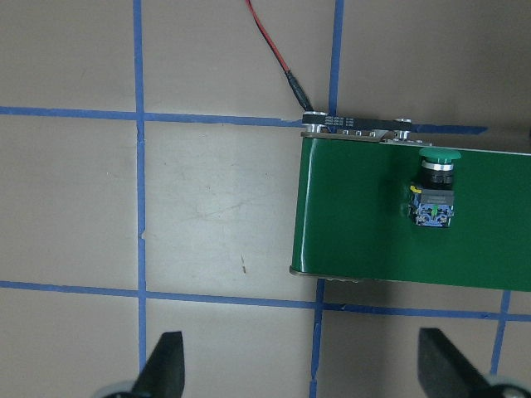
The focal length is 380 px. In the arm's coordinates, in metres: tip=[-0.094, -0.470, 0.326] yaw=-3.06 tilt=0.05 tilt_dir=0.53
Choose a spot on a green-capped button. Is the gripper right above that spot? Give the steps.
Green-capped button: pixel (434, 153)
Spot straight below the gripper: (291, 209)
Gap right in the image ≈ 0.141 m
Gap up in the image ≈ 0.070 m
Image right, in the arm's axes = (cos(yaw), sin(yaw)) = (cos(-3.06), sin(-3.06)) = (-0.997, -0.082)
Image up, in the arm's axes = (-sin(yaw), cos(yaw)) = (0.082, -0.997)
Move = gap right × image right + gap up × image up = 0.141 × (-0.997, -0.082) + 0.070 × (0.082, -0.997) = (-0.135, -0.081) m
Goal = tip + move = (-0.094, -0.470) + (-0.135, -0.081) = (-0.229, -0.551) m
Distance to move = √((-0.135)² + (-0.081)²) = 0.157 m
Lined up (within 0.02 m)? 0.157 ≥ 0.02, so no
